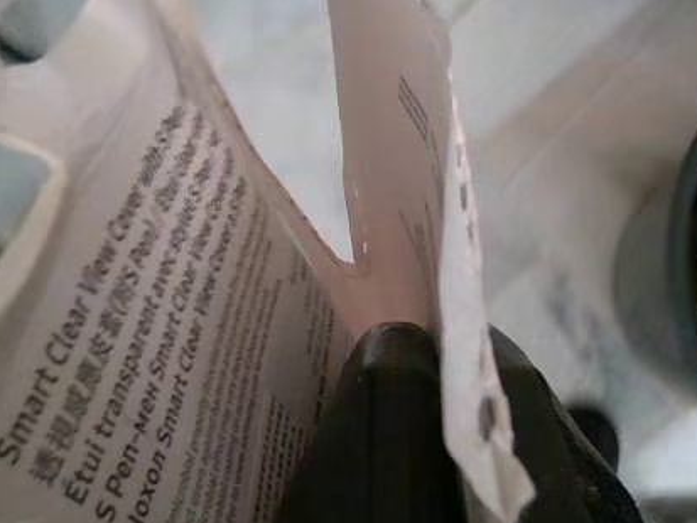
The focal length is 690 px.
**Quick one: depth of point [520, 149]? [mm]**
659 mm.

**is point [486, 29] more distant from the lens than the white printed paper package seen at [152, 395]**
Yep.

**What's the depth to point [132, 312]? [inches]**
2.9 in.

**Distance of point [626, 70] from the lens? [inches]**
25.6 in.

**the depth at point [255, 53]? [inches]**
27.6 in.

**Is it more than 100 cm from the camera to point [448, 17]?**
Nope.

